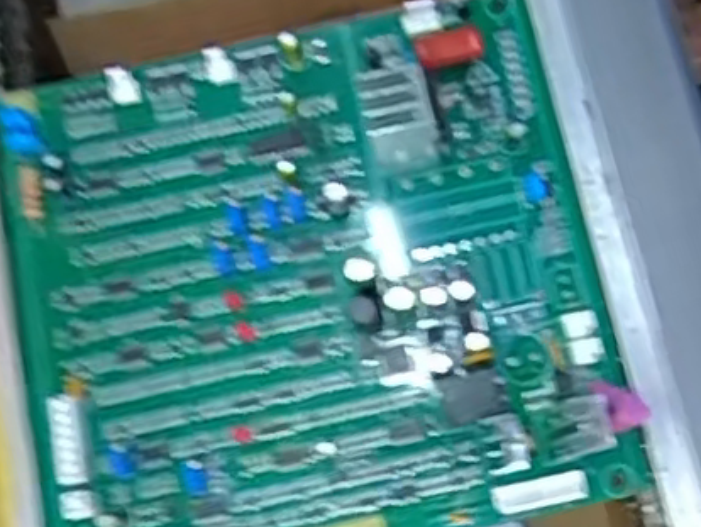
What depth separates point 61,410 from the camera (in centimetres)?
32.8

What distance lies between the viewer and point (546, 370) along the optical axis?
31.5 centimetres

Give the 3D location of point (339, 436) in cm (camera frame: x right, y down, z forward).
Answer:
(-0.3, 5.5, 31.8)

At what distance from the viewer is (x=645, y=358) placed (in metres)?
0.310

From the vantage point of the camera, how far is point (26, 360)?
1.093ft

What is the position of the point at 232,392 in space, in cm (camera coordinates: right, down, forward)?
(-3.8, 4.2, 32.5)

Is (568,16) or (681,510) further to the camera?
(568,16)

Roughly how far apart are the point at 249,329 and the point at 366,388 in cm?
4.3

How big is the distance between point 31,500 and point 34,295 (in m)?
0.066

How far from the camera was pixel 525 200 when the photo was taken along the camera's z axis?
13.02 inches

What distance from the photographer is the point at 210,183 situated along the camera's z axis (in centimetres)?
34.5

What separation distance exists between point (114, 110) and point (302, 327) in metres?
0.102

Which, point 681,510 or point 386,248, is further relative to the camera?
point 386,248

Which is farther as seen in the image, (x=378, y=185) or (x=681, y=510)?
(x=378, y=185)

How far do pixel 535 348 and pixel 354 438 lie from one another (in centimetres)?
6.5

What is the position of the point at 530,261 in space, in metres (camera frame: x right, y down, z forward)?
(0.060, -0.001, 0.326)

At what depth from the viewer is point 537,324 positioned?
320 millimetres

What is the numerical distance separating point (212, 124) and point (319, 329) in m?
0.082

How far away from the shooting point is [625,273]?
0.316 m

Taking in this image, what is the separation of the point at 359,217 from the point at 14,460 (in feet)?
0.441

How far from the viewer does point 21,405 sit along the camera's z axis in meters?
0.329
